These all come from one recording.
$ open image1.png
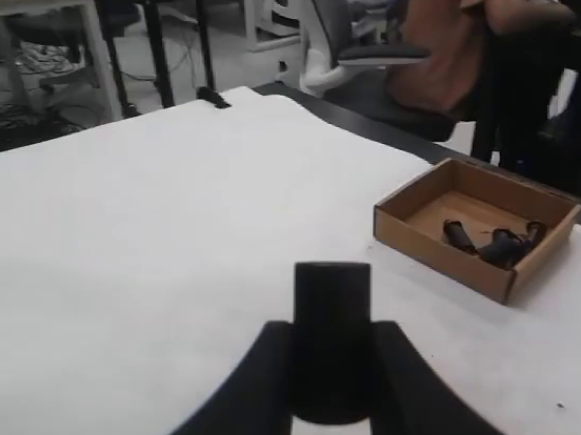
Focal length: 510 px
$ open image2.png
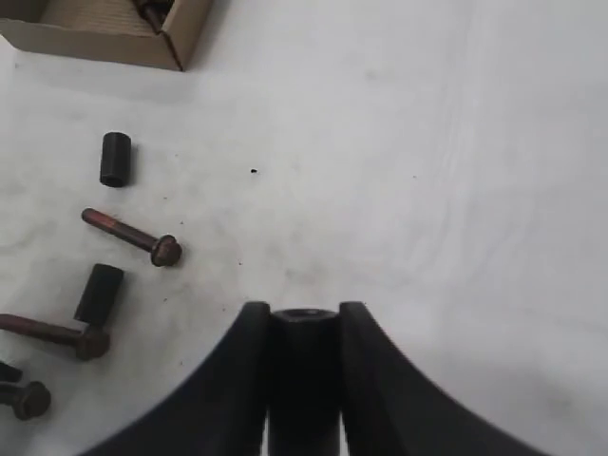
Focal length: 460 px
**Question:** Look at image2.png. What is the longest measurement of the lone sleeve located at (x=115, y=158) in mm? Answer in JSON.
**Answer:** {"answer_mm": 38}

